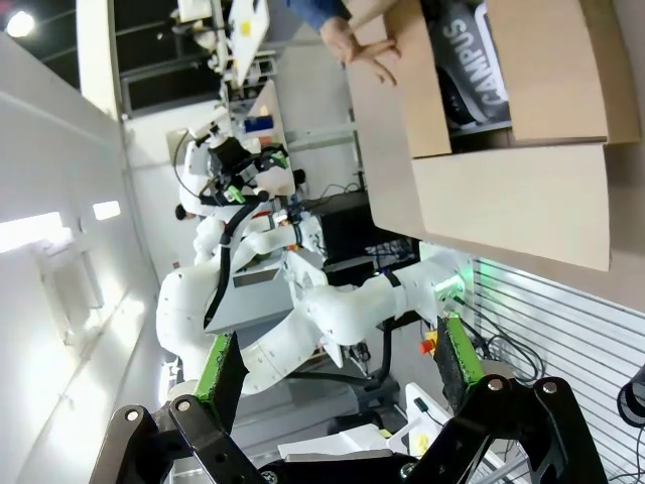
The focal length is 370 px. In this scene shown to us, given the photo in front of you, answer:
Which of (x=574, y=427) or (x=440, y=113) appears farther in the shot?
(x=440, y=113)

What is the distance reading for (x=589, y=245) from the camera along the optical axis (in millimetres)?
269

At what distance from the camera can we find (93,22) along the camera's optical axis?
9.861 feet

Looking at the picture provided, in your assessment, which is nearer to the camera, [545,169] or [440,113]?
[545,169]

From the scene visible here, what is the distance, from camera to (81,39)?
3032mm

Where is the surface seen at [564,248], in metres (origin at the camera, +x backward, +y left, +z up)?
(-0.301, -0.242, 0.005)

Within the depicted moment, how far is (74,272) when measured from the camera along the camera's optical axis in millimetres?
2449

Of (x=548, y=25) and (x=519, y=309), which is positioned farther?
(x=519, y=309)

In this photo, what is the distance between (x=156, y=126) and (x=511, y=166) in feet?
13.80

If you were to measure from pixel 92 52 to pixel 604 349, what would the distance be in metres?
4.66

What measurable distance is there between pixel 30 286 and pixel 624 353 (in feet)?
8.62

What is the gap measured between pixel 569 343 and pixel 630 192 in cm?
27.7

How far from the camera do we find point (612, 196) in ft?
1.04

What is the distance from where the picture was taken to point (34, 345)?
1.72 meters

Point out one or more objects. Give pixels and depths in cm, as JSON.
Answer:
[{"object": "box", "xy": [504, 193], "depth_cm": 36.7}]

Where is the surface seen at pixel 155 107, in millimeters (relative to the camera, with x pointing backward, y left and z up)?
(-3725, 1841, 1674)

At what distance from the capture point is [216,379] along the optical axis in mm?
112

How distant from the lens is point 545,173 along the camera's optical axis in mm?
303
